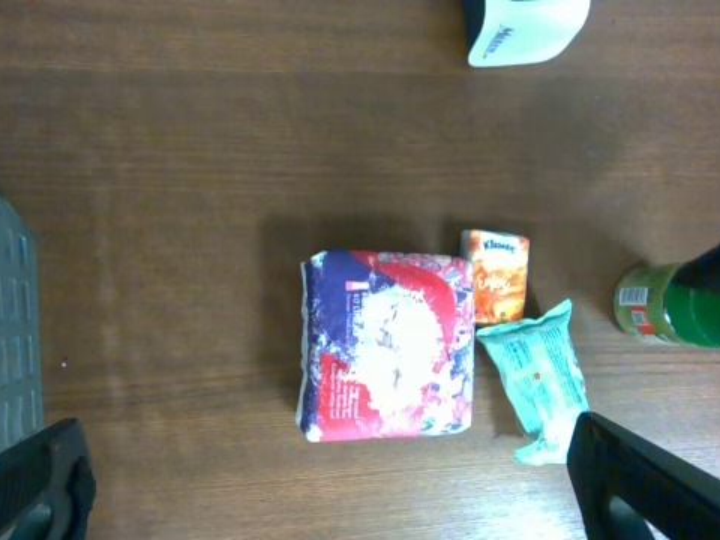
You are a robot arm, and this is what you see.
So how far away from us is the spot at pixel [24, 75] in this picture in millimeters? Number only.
367

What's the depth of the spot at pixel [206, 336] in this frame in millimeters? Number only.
377

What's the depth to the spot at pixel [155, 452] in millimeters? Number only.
363

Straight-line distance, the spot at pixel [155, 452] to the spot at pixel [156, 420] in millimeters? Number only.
24

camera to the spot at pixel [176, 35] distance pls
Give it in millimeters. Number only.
392

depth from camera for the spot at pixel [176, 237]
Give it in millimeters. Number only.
379

